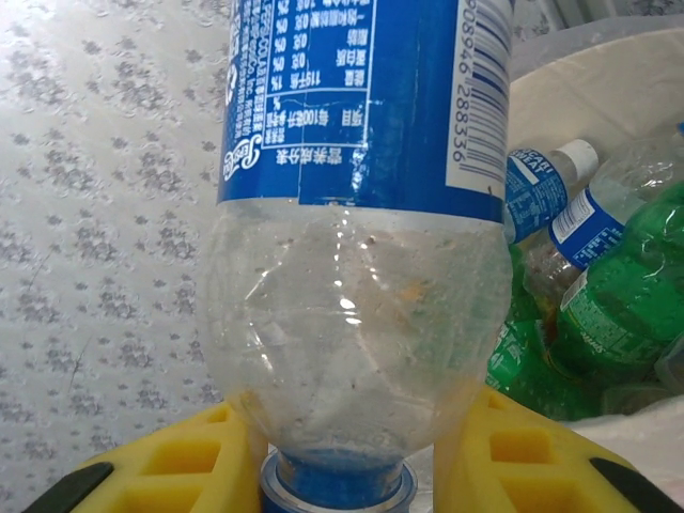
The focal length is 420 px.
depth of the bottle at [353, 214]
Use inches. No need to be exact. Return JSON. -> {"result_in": 3}
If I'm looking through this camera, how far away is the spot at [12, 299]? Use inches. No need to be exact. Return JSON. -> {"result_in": 19}
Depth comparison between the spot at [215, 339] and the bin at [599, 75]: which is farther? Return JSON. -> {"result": "bin at [599, 75]"}
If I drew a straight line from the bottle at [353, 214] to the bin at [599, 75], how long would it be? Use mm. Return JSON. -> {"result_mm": 291}
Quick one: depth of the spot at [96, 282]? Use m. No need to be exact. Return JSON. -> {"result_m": 0.49}
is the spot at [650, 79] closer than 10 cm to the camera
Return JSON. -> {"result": false}
